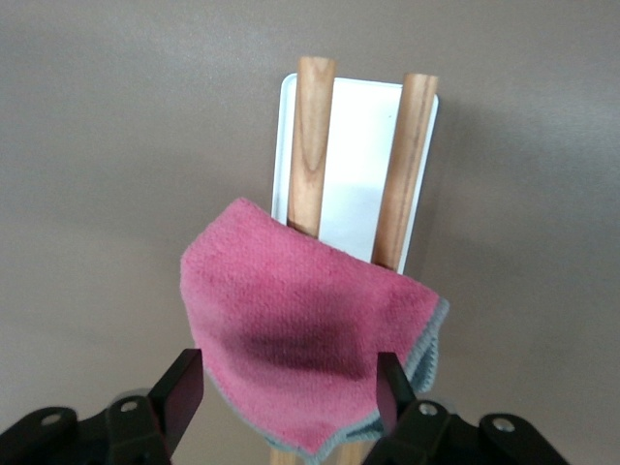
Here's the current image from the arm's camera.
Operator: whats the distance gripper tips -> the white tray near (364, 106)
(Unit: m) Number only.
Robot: 0.181
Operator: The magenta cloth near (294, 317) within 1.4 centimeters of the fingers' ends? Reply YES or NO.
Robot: NO
